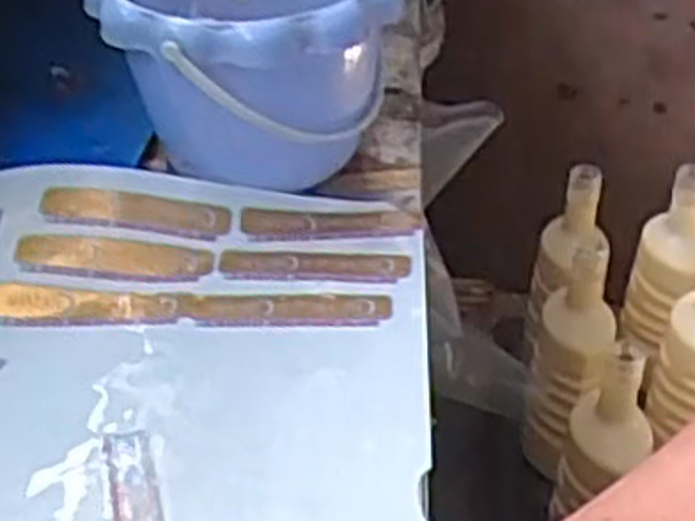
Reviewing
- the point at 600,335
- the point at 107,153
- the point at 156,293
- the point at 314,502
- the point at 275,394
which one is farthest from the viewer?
the point at 600,335

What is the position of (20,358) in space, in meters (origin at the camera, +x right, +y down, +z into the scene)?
(-0.143, 0.043, 0.523)

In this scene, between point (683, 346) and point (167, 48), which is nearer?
point (167, 48)

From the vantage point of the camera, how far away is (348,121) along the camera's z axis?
1.968 feet

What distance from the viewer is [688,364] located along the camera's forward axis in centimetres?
107.2

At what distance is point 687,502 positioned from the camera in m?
0.290

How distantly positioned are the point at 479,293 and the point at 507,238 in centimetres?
51.4

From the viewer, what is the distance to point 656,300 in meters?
1.203

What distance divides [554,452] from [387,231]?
58.9 centimetres

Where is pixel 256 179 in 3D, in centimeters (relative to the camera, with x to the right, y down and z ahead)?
(-4.6, -4.1, 59.9)

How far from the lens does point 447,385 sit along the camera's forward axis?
1.053 meters

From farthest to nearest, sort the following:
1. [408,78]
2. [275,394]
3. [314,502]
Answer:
[408,78], [275,394], [314,502]

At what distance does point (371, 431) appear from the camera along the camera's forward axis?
480 millimetres

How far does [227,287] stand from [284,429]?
3.87 inches

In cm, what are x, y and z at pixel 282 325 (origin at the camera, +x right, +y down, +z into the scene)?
(-2.9, 2.9, 53.6)

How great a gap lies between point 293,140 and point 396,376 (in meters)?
0.133

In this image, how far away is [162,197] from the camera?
588 millimetres

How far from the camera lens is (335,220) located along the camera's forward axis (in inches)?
23.47

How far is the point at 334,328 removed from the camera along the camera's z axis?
20.89 inches

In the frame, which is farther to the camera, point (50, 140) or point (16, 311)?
point (50, 140)

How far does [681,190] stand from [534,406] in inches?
10.10

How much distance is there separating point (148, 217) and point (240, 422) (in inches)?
5.45

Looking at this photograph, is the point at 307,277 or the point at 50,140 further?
the point at 50,140
